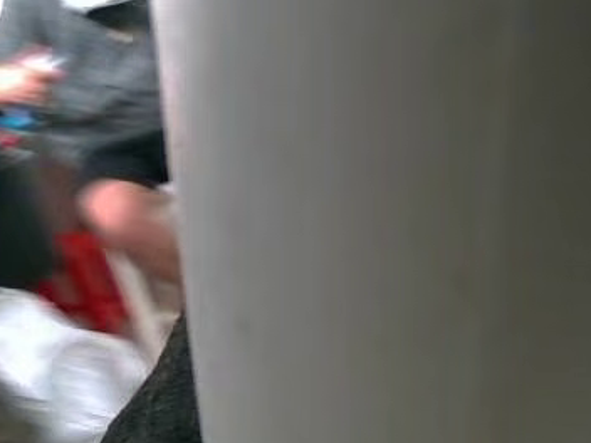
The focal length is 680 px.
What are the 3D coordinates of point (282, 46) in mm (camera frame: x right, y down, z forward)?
(-1, -13, 49)

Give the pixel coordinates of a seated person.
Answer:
(78,71)

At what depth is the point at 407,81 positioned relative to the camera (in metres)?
0.045

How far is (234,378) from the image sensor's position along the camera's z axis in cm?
6.3

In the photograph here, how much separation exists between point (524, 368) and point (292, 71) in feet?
0.093

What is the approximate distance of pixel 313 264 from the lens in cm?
5.3

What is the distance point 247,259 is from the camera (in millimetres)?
58

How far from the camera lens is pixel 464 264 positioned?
0.160ft

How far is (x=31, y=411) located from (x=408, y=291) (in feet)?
1.126

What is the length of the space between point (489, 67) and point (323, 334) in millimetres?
25

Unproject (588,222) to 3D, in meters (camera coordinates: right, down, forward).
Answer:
(0.020, 0.000, 0.046)

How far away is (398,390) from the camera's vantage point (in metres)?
0.055

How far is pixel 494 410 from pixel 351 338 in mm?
13

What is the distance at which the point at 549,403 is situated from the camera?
5.2cm

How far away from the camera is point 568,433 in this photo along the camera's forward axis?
5.4cm
